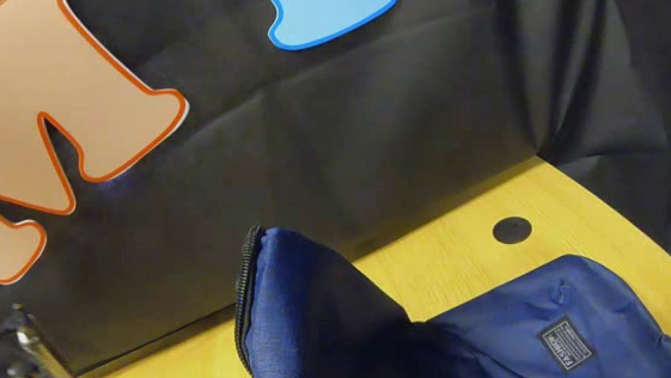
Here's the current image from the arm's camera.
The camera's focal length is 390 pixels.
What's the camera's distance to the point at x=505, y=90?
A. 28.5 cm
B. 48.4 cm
B
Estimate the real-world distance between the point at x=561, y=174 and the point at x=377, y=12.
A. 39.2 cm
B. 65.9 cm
A
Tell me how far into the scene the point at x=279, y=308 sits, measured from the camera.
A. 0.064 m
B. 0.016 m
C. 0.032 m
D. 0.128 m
D
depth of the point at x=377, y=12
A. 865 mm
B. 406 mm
B
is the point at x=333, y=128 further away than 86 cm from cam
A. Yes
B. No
B
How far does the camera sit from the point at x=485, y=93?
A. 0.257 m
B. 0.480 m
B
